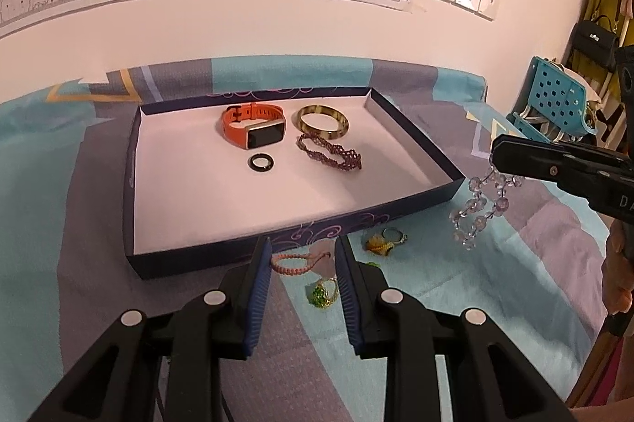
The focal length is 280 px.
Is the orange watch skinnier than 30mm? Nope
Ignoring left and right, is the box near (197, 206) up or down from the orange watch in the picture? Down
